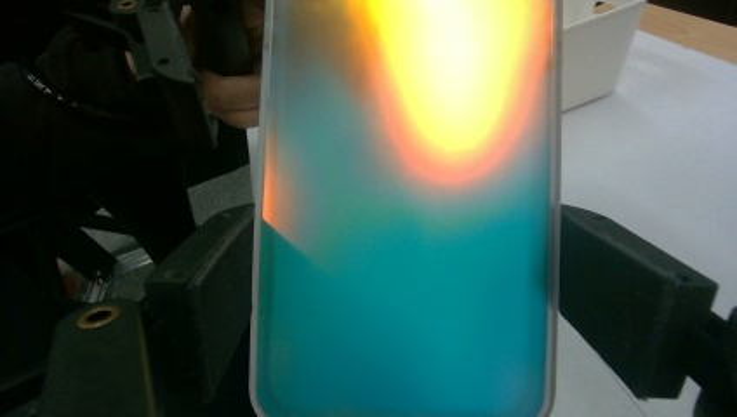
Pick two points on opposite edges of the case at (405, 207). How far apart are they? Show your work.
True size ≈ 6.3 cm
Edges: (255, 207), (558, 209)
Apparent size = √((558 - 255)² + (209 - 207)²) = 303 px
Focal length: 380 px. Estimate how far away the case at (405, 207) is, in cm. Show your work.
Distance = focal length × true size / apparent size = 380 × 6.3 / 303 = 7.9 cm
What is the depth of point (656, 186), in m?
0.296
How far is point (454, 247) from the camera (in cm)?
7.7
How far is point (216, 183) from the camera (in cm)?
177.1
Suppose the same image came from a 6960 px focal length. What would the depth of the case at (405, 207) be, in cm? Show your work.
Distance = focal length × true size / apparent size = 6960 × 6.3 / 303 = 144.7 cm
